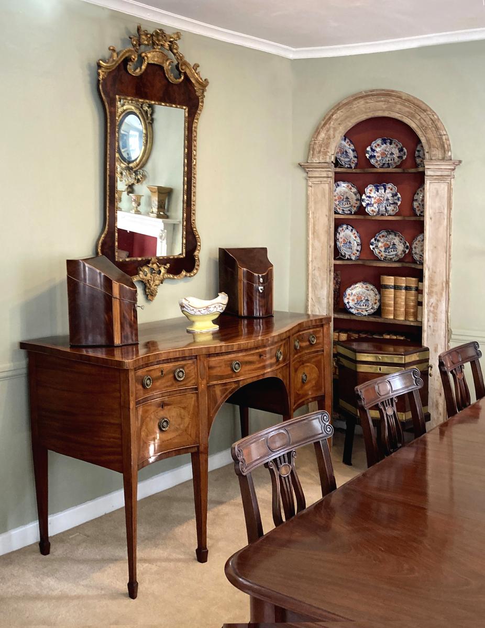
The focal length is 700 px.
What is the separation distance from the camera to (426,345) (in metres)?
4.50

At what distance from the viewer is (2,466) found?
318 cm

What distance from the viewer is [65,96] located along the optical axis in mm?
3285

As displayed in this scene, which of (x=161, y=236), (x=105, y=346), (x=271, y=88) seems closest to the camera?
(x=105, y=346)

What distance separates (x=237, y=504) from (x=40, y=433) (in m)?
1.18

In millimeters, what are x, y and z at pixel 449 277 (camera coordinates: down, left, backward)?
(-230, -1291, -4391)

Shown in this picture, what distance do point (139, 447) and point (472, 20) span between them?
292 cm

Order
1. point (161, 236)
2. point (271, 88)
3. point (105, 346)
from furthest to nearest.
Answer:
point (271, 88) > point (161, 236) > point (105, 346)

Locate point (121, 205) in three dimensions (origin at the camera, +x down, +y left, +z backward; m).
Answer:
(-0.54, 0.61, -3.53)

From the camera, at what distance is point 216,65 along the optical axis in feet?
13.4

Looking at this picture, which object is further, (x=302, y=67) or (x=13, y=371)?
(x=302, y=67)

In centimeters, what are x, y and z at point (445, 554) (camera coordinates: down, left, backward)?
(54, -46, -159)

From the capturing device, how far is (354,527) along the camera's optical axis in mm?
1727

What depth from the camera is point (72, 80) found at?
10.8ft

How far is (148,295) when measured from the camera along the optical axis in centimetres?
378

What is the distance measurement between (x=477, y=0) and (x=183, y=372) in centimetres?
235

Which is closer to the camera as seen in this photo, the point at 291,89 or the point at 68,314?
the point at 68,314

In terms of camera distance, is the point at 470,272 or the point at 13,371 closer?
the point at 13,371

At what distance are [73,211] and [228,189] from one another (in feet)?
3.85

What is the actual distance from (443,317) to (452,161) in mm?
960

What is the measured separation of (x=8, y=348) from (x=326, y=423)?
169 cm

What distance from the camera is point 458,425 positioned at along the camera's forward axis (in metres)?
2.58

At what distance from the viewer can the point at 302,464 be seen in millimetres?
4398
